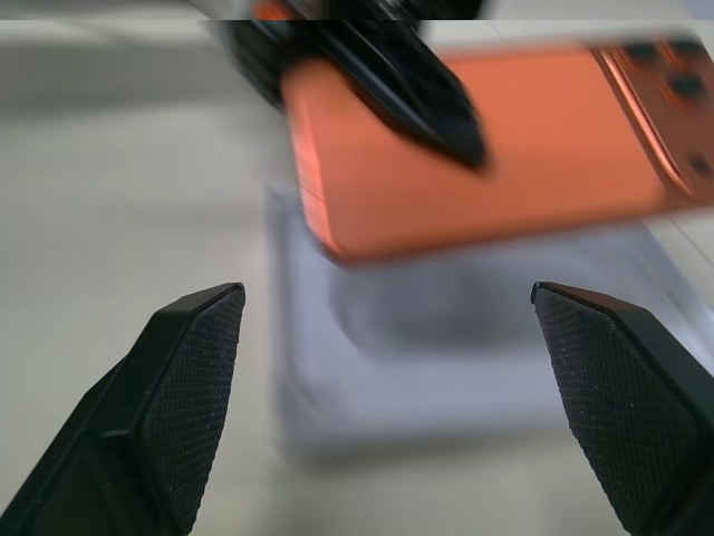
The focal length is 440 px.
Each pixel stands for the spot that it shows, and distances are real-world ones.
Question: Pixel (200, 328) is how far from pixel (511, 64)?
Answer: 0.139 metres

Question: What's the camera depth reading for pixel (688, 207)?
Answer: 0.138 metres

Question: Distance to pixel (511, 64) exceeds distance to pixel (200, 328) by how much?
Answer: 0.077 metres

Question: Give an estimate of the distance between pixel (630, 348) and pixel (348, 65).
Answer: 0.115 metres

